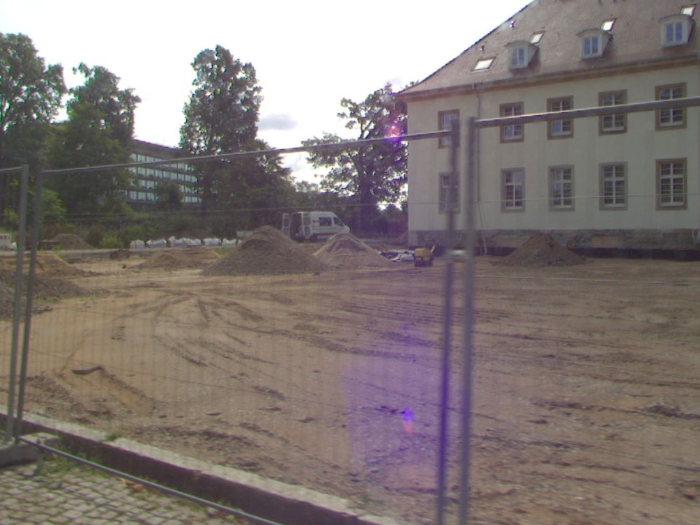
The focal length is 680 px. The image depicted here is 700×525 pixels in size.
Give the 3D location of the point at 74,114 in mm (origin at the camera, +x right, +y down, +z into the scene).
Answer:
(-31928, -16585, 81041)

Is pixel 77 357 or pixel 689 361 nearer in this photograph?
pixel 689 361

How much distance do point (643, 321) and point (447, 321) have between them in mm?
3786

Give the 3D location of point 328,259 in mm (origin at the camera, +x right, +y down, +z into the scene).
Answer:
(-1072, -178, 34717)

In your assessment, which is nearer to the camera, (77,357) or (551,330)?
(77,357)

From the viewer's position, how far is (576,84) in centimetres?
3693

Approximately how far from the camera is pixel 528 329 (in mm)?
12541

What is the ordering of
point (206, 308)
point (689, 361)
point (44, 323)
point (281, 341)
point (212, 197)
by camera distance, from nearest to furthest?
1. point (689, 361)
2. point (281, 341)
3. point (44, 323)
4. point (206, 308)
5. point (212, 197)

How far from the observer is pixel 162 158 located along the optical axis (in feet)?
13.3

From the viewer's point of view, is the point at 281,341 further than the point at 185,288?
No

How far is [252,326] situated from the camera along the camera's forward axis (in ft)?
43.8

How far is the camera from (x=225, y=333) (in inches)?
504

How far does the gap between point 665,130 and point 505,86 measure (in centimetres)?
934

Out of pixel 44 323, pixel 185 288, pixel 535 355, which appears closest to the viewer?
pixel 535 355

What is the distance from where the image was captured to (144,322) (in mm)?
14068

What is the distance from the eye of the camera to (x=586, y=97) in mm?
36608

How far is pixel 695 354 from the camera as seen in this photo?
9783mm

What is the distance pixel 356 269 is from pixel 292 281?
6.60m

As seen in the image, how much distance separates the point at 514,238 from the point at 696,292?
69.3ft

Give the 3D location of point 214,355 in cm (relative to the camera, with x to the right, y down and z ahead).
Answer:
(-198, 130, 1027)

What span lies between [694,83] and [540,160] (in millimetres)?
8828

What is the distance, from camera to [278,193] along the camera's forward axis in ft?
244

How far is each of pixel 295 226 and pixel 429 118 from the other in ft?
69.1
